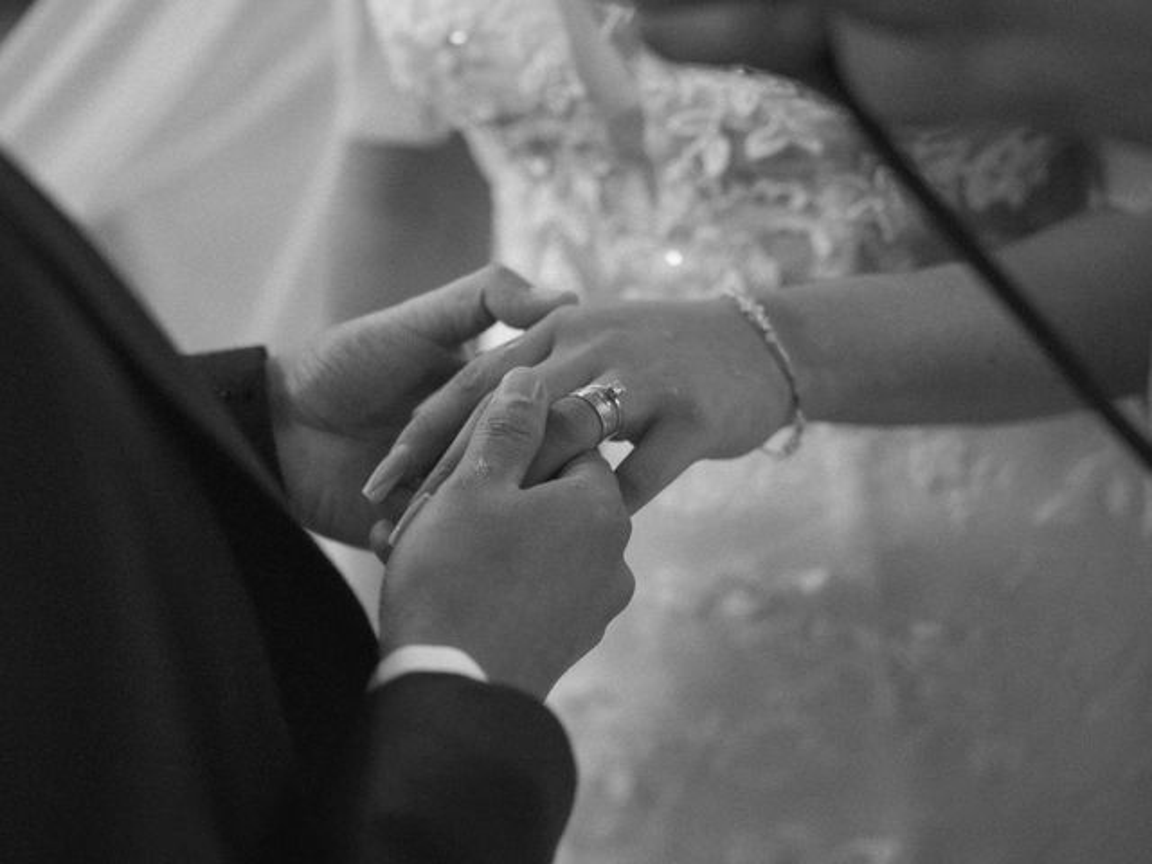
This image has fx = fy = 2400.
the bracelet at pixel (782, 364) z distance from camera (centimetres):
82.0
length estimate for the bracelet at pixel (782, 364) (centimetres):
6.3
